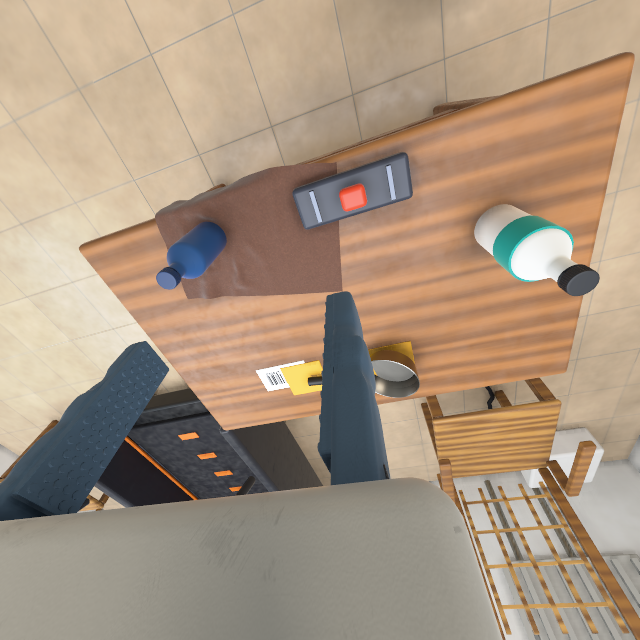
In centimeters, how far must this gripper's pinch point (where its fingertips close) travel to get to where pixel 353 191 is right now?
36.2

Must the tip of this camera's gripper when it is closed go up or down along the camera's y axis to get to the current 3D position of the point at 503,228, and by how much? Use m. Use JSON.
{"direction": "up", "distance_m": 0.134}

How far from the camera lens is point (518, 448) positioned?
1329 millimetres

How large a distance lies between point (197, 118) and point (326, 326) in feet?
4.134

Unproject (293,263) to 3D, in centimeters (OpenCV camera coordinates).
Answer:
(-5.2, -11.1, 57.1)

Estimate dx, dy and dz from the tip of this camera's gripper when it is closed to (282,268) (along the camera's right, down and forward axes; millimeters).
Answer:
(-80, -100, 441)

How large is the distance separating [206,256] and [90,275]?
135.5cm

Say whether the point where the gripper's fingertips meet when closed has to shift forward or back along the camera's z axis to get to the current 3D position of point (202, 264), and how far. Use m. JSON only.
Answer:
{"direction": "forward", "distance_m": 0.313}

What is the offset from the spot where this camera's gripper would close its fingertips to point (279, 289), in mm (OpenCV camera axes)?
(-89, -61, 468)

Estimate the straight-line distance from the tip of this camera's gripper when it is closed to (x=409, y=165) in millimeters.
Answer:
416

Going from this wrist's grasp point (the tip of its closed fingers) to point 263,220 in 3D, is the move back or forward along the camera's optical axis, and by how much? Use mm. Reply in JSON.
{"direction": "forward", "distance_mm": 389}

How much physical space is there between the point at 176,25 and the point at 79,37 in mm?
323

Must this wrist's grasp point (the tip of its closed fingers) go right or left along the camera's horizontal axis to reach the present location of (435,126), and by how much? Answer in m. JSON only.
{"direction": "right", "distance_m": 0.168}

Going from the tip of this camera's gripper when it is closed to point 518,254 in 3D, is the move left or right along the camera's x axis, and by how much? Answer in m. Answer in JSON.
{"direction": "right", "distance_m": 0.266}

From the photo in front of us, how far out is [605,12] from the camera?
0.858 m

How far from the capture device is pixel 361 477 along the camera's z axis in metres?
0.061

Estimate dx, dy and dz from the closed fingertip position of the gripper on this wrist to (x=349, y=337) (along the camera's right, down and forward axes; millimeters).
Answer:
(5, 9, -37)

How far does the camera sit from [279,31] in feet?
2.975

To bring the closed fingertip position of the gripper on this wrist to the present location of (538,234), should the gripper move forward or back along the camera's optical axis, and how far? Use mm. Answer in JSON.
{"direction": "forward", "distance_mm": 248}

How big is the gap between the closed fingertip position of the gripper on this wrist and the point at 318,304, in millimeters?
488
